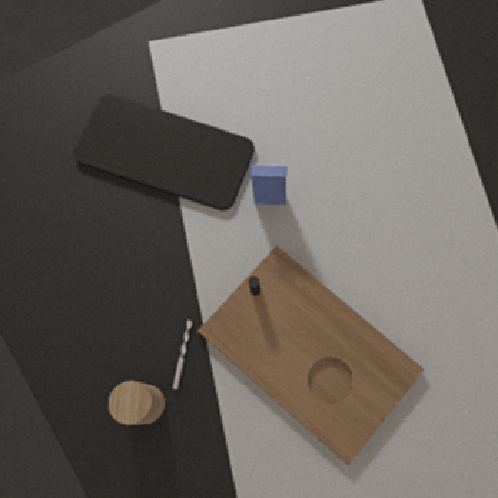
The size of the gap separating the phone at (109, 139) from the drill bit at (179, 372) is 10.4 cm.
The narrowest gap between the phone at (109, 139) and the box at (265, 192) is 1.4 cm.
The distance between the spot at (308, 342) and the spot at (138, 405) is 14.6 cm.
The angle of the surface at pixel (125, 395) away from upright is 90 degrees.
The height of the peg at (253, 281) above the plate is 3.3 cm.
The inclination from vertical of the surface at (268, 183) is 1 degree.
